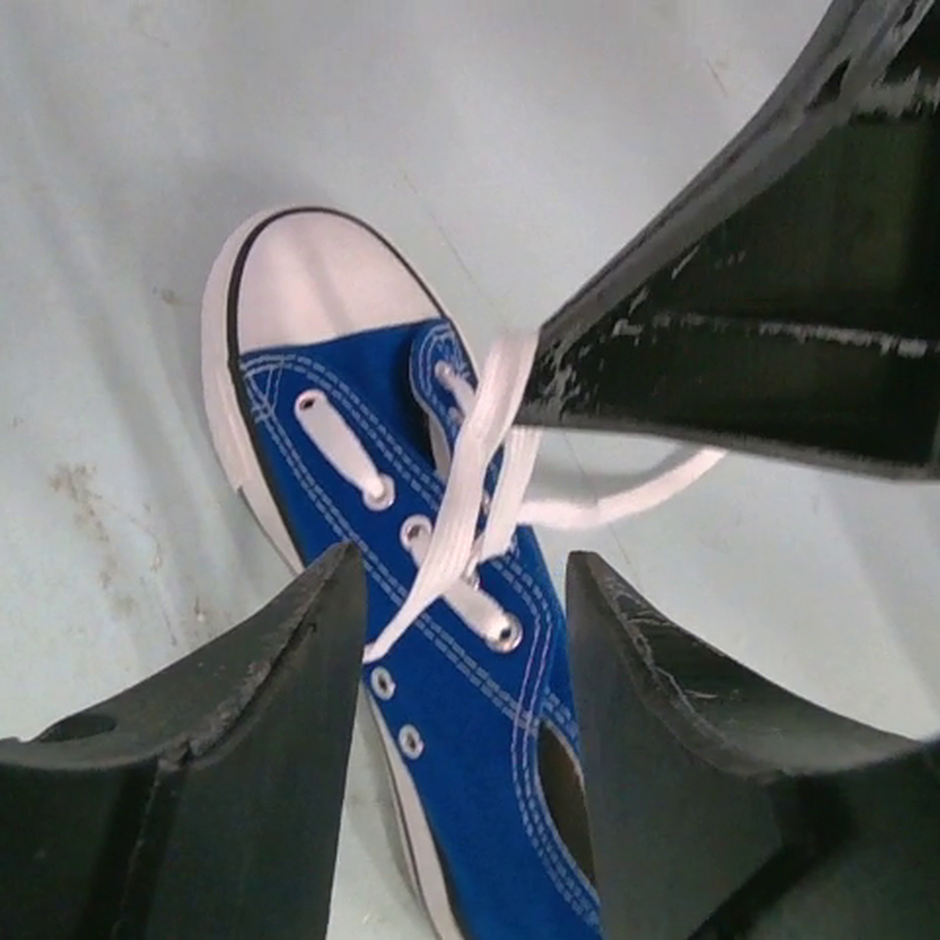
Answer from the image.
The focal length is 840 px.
[request] How far is the shoe located at (339, 373) from the end of the gripper fingers? Roughly is fine. Write numbers in words.
[reply] Eleven centimetres
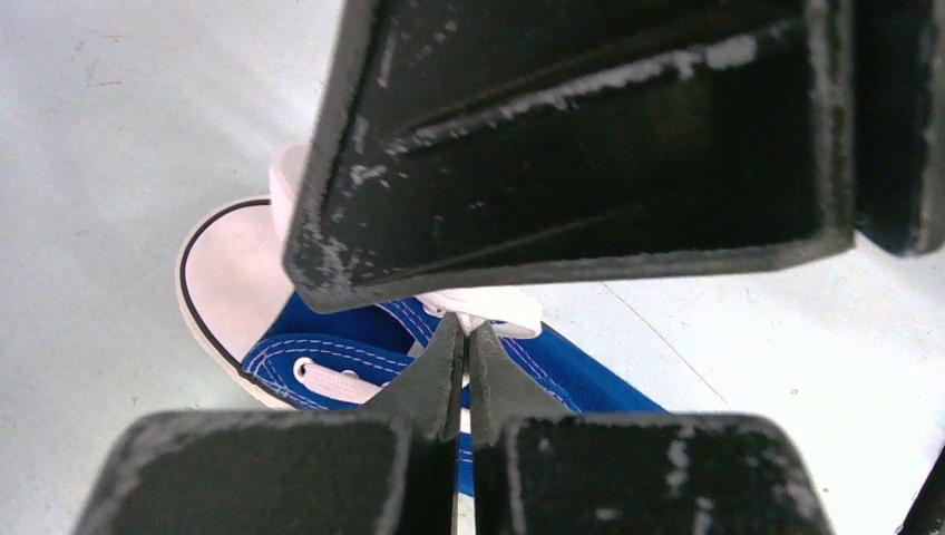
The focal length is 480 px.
[request] How far is the shoe located at (313, 361) from the end of the gripper fingers? Roughly is fine. Write numbers in words.
[reply] Six centimetres
